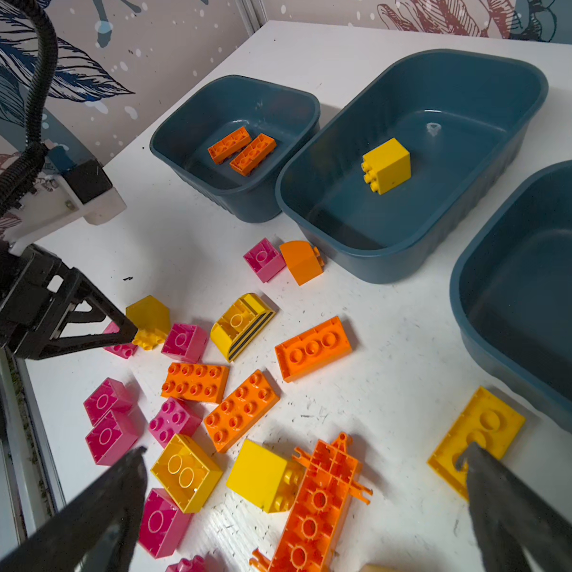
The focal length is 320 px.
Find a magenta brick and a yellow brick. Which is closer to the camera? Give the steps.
Magenta brick: at (186, 342), depth ≈ 31.8 cm
Yellow brick: at (265, 477), depth ≈ 22.4 cm
Depths: 22.4 < 31.8
Closer: yellow brick
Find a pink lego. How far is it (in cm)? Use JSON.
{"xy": [265, 260], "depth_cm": 33.8}
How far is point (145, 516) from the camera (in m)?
0.247
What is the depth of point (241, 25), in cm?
73.4
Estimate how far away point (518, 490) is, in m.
0.073
